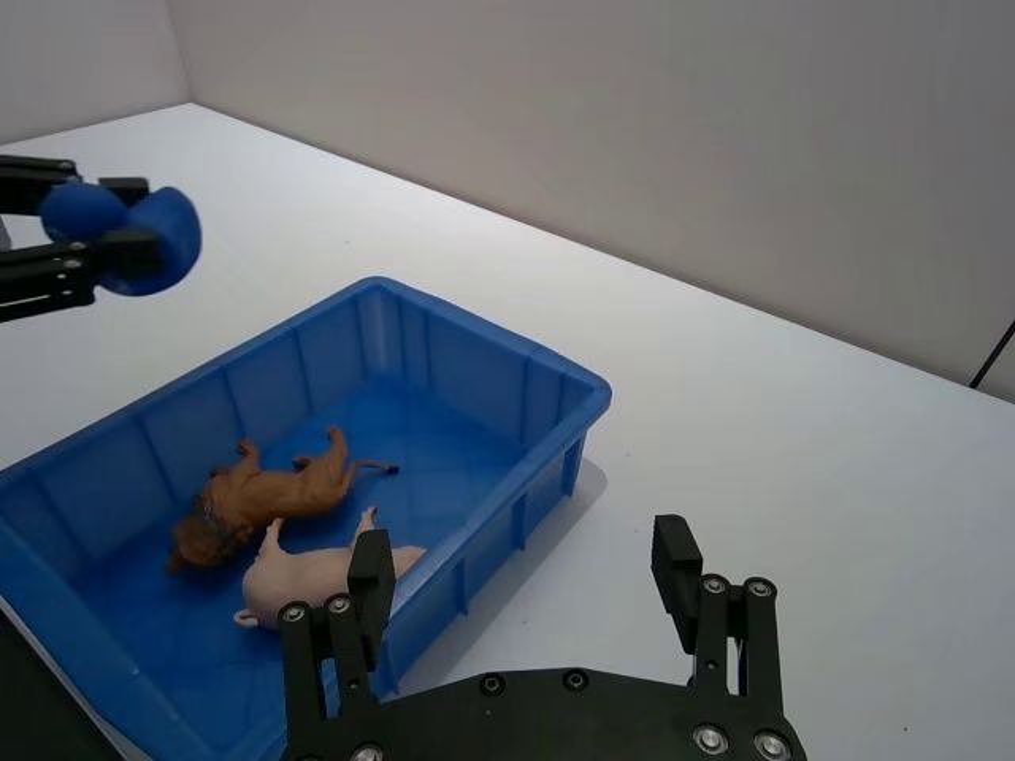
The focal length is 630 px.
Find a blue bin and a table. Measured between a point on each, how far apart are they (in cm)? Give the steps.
Blue bin: pixel (540, 414), depth ≈ 36.1 cm
Table: pixel (825, 460), depth ≈ 39.0 cm
Gap in the image plane ≈ 18.4 cm
Depth gap = 39.0 - 36.1 = 2.9 cm
Total distance = √(gap in the image plane² + depth gap²) = √(18.4² + 2.9²) = 18.6 cm
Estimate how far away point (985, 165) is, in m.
0.391
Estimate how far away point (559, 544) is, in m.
0.335
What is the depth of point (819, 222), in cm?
46.7
